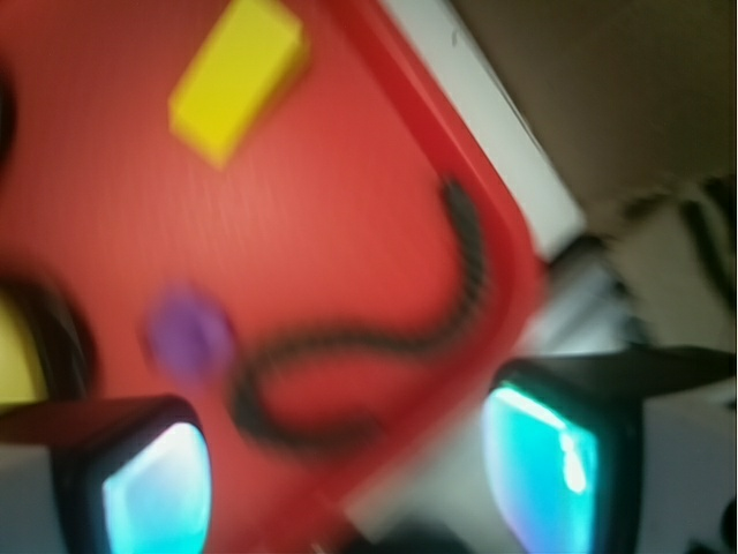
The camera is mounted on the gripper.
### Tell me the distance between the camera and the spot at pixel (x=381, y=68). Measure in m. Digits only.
0.172

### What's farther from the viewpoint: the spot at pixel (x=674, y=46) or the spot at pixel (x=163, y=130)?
spot at pixel (x=163, y=130)

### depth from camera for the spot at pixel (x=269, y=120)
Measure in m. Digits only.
0.168

